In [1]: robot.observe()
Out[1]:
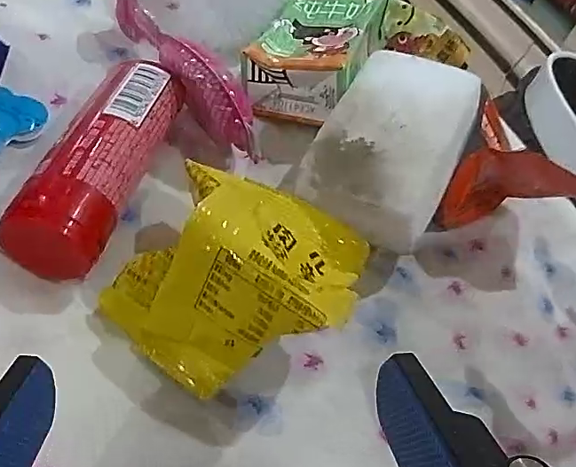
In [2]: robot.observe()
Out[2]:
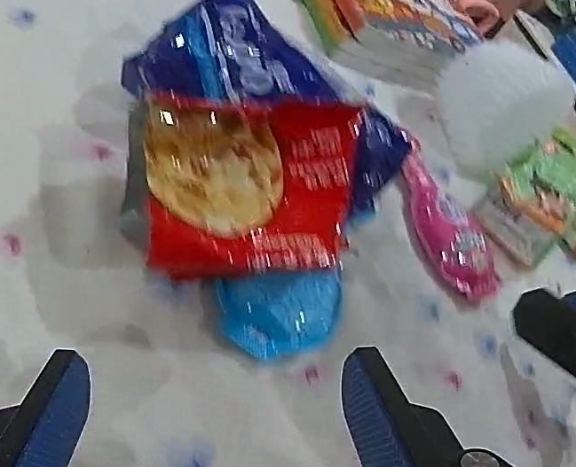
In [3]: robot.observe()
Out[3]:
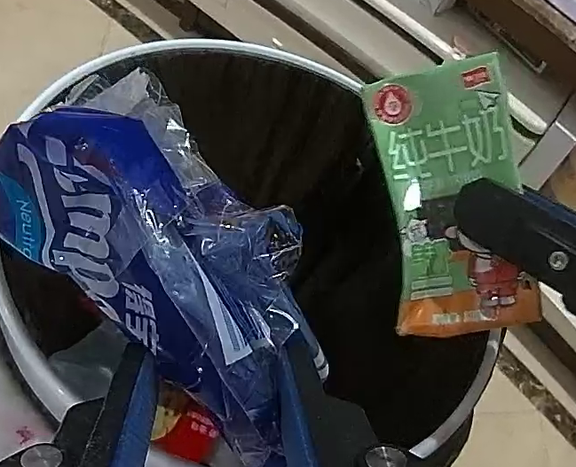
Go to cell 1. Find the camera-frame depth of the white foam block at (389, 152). Its depth is about 189mm.
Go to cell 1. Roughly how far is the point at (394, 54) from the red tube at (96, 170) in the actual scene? About 133mm apart.
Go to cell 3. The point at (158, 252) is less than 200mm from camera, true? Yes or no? Yes.
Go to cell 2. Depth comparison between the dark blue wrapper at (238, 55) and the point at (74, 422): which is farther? I'd go with the dark blue wrapper at (238, 55).
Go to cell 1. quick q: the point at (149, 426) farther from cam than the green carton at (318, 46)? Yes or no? No.
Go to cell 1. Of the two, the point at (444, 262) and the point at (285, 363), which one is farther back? Probably the point at (444, 262).
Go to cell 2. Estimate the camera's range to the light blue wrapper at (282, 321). That's 174mm.
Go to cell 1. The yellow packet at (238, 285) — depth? Looks like 133mm.
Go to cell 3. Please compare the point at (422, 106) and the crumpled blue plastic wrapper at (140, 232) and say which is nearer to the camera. The crumpled blue plastic wrapper at (140, 232) is nearer the lens.
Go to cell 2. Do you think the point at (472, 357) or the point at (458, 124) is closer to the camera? The point at (472, 357), it seems.
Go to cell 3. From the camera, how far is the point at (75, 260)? Around 108mm.
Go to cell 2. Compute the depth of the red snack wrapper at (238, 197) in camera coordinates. That's 154mm.
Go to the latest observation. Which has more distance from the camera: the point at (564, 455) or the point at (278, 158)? The point at (564, 455) is the more distant one.
